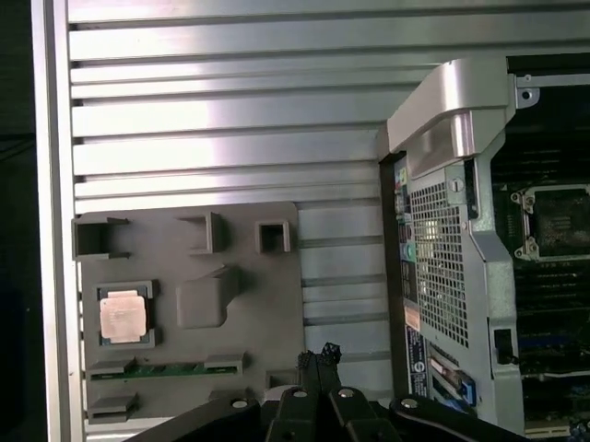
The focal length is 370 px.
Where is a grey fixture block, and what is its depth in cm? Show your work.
Pixel: (204, 298)
Edges: (207, 274), (207, 327)
Size in the image = 327 − 274 = 53 px
True size ≈ 3.2 cm
Depth = focal length × true size / size in the image = 370 × 3.2 / 53 = 22.3 cm
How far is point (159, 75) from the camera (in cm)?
37.6
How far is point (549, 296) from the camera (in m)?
0.36
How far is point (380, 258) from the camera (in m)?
0.38
